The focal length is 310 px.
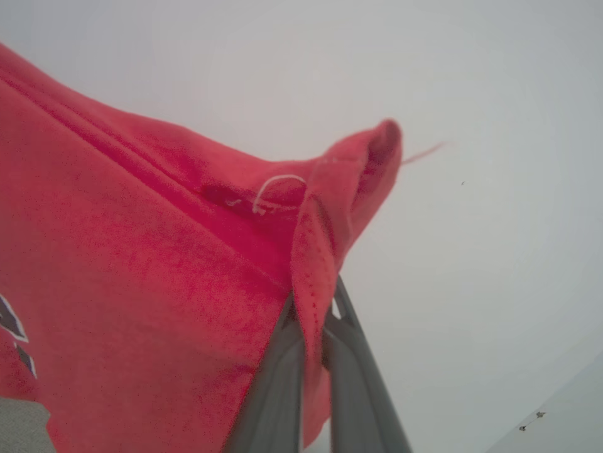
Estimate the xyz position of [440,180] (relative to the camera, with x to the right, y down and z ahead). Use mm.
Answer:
(190, -62, 414)

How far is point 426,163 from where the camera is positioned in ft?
1.348

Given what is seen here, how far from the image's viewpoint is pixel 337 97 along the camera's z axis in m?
0.385

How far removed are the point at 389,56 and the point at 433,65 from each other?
0.180ft

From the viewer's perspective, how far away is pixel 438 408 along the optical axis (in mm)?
407

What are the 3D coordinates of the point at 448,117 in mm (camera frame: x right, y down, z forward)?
(188, -139, 388)

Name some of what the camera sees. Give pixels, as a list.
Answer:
- garment (99,219)

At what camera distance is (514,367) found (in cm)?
36.3

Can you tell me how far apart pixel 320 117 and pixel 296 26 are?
0.106 metres

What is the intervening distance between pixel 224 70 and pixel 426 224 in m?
0.331

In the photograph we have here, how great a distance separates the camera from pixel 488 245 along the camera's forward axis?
16.86 inches

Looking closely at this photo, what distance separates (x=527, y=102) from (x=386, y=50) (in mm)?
190

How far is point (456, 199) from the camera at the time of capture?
16.52 inches

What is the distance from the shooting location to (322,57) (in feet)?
1.222

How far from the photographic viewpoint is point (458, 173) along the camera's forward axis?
16.11 inches
